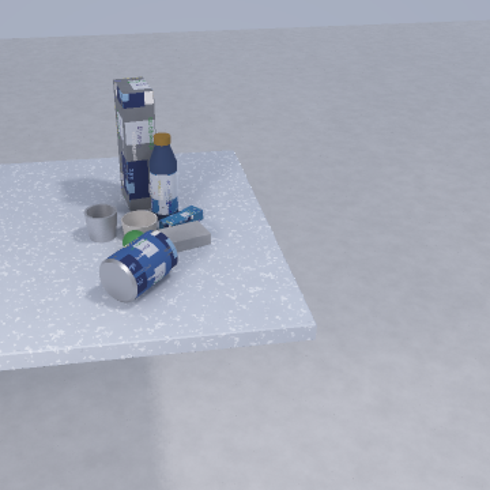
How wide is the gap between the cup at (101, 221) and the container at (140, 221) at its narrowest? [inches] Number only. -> 0.3
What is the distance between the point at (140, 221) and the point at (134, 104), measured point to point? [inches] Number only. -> 8.2
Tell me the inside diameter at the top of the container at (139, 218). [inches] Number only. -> 2.4
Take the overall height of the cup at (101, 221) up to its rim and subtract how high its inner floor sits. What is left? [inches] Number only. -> 1.7
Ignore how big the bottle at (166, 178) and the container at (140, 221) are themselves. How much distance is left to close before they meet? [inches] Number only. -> 0.9
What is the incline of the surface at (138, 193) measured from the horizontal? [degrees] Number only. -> 90
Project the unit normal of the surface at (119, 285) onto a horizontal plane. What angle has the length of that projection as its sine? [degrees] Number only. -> 90
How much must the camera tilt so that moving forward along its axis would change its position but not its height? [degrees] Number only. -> 31
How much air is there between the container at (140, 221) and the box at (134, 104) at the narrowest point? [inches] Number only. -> 1.9
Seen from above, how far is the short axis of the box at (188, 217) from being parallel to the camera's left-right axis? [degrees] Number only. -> 40
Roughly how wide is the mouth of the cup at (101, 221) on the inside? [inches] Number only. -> 1.9
